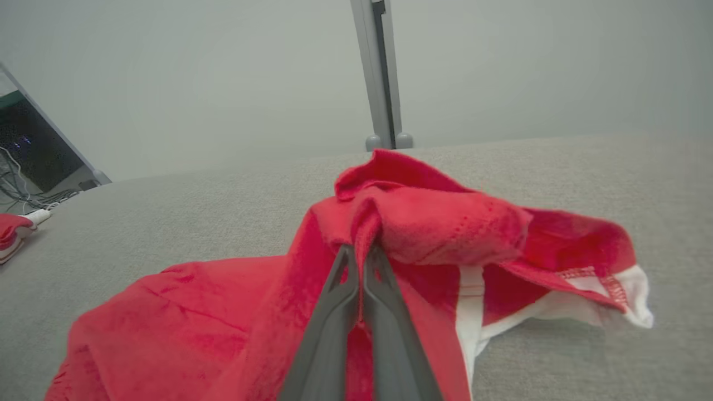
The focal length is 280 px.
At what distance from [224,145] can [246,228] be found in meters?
0.596

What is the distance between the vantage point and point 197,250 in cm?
24.6

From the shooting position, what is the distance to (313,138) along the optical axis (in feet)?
2.250

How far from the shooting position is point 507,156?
0.903 feet

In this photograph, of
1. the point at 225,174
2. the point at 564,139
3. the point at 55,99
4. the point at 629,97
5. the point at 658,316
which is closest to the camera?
the point at 658,316

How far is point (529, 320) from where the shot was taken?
0.145m

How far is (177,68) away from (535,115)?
79.1cm

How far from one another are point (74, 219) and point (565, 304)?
0.556m

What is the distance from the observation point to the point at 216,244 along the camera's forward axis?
0.815 feet

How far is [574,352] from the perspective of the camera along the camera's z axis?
0.429ft

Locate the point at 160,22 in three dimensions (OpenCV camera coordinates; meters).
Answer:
(-0.409, -0.423, 0.554)

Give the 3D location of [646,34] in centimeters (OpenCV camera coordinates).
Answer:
(48.1, -31.3, 41.6)

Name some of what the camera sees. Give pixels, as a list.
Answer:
- red fabric (423,223)

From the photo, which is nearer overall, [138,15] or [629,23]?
[629,23]

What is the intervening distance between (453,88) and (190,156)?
0.729 metres

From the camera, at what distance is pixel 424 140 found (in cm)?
63.3

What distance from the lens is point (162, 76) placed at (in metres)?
0.638

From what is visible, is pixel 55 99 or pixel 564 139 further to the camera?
pixel 55 99
